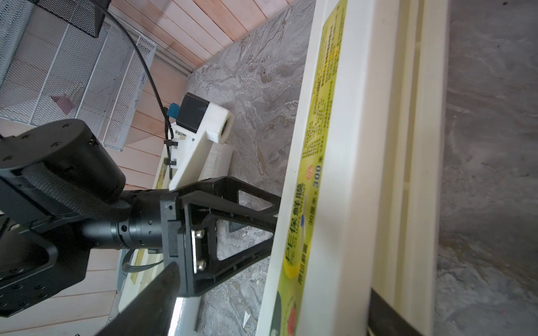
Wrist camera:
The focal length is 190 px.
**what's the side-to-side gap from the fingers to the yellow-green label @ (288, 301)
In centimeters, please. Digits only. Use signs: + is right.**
1.4

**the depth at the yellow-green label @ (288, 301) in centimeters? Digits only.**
9.1

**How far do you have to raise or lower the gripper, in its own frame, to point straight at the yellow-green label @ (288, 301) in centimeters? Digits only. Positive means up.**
-0.7

